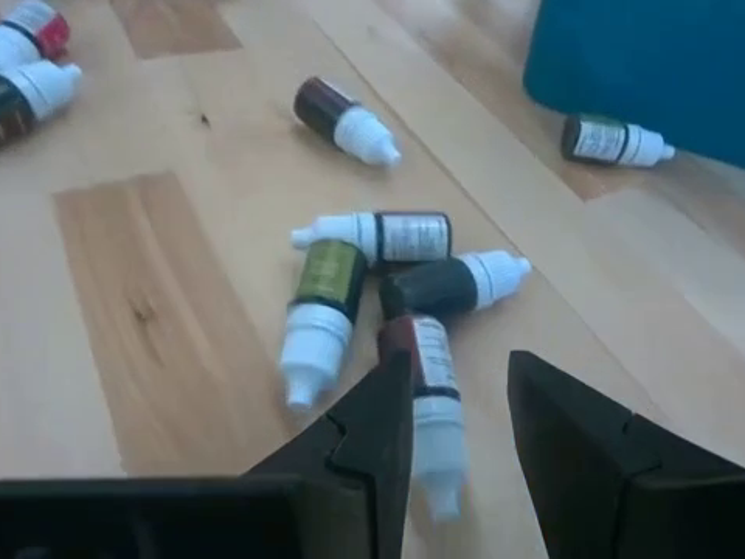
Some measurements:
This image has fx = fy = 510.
1. Would pulling the bottle located at x=334, y=115 toward the white cap located at x=498, y=270 mean dragging it to the right in the image?
Yes.
2. If the image were rotated 90 degrees counterclockwise, would the bottle located at x=334, y=115 be above or below the white cap located at x=498, y=270?
Below.
